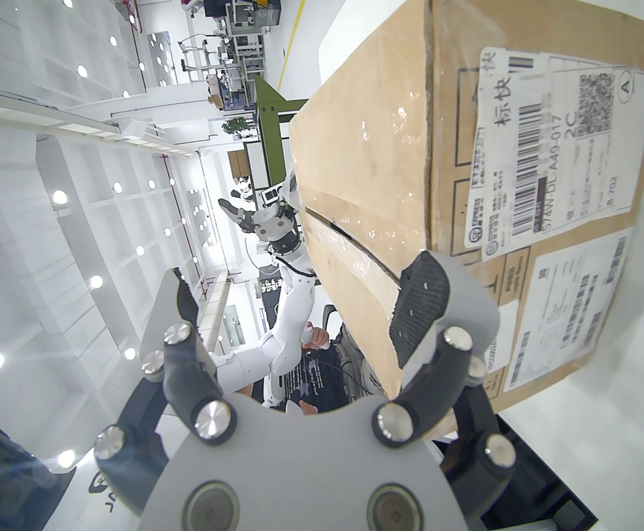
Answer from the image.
Q1. Work out how far the point at (517, 214) is from the camera's viewpoint.
A1. 0.10 metres

Q2. Which one is less deep in the scene, the point at (304, 22) or the point at (167, 98)?
A2. the point at (304, 22)

Q3. In this picture, how far from the camera is the point at (152, 272)?
A3. 5.82 metres

Q4. Can you tell me which is farther away, the point at (327, 116) or the point at (161, 72)?
A4. the point at (161, 72)

